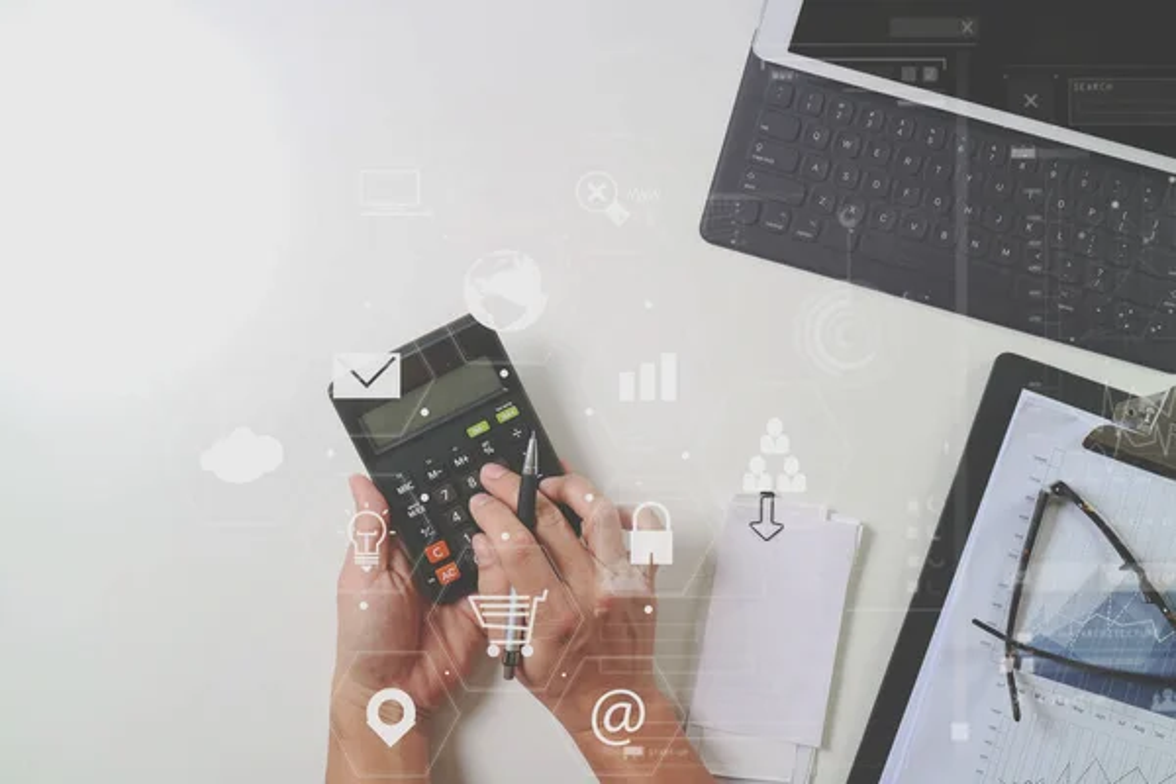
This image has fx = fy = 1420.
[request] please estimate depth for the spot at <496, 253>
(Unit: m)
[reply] 0.851 m from the camera.
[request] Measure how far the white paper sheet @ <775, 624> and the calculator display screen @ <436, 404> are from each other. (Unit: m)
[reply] That's roughly 0.235 m.
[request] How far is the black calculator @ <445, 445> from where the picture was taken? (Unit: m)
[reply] The black calculator @ <445, 445> sits about 0.817 m away.
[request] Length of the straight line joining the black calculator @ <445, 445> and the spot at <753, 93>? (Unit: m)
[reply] Straight line: 0.281 m.
